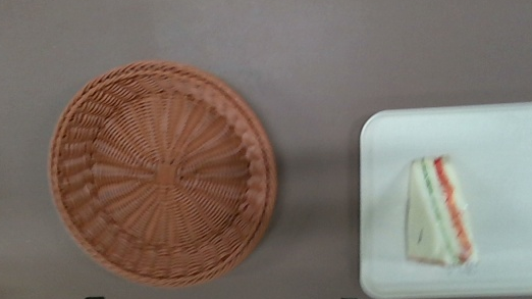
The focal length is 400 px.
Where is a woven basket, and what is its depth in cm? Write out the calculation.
Pixel: (163, 177)
Opposite edges: (51, 147), (275, 200)
Size in the image = sqrt((275 - 51)**2 + (200 - 147)**2) = 230 px
Actual size ~ 29.0 cm
Distance from the camera = focal length * actual size / size in the image = 400 * 29.0 / 230 = 50.4 cm
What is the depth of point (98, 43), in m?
0.52
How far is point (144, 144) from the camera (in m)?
0.53
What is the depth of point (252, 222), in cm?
51.5
